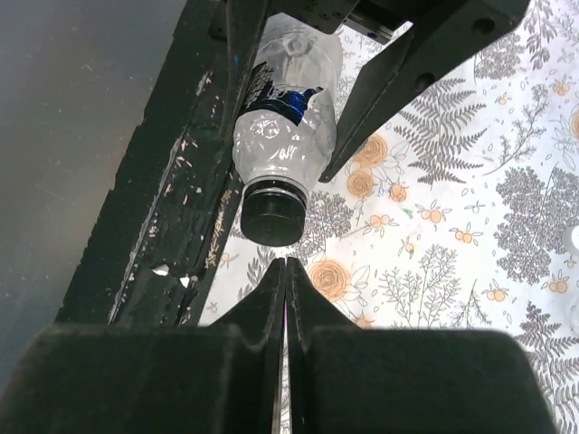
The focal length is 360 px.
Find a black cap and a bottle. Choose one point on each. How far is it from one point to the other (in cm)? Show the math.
Black cap: pixel (274, 203), depth ≈ 15.5 cm
Bottle: pixel (284, 135), depth ≈ 16.4 cm
Offset across the image ≈ 3.2 cm
Depth offset = 16.4 − 15.5 = 0.9 cm
Total distance = √(offset across the image² + depth offset²) = √(3.2² + 0.9²) = 3.3 cm
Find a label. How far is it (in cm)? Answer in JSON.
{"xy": [264, 95], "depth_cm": 17.4}
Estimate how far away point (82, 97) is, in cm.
41.8
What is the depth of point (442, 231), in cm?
35.4
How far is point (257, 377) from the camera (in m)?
0.048
